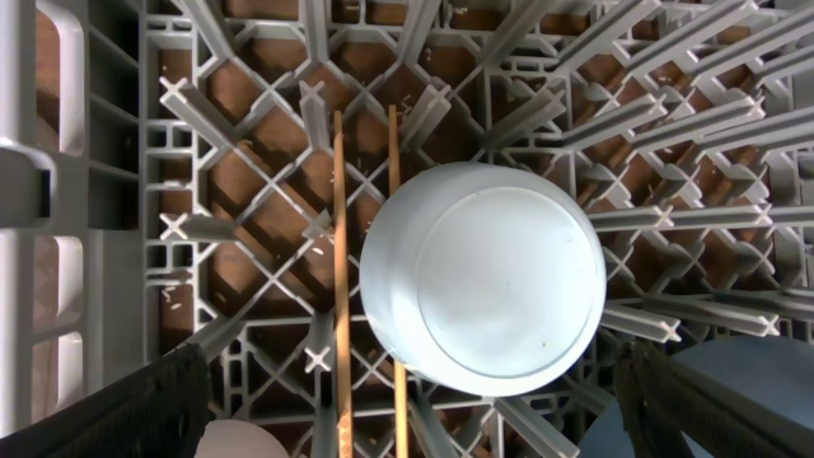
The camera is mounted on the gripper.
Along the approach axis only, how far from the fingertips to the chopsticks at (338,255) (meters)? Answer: That'd be 0.133 m.
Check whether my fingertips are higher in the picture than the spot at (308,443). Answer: Yes.
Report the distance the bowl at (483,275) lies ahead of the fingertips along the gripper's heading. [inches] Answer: 3.0 in in the pointing direction.
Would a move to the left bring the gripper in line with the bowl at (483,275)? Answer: no
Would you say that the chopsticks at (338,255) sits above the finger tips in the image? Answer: Yes.
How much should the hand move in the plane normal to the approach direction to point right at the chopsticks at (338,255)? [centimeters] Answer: You'd move 3.7 cm left and 4.0 cm down.
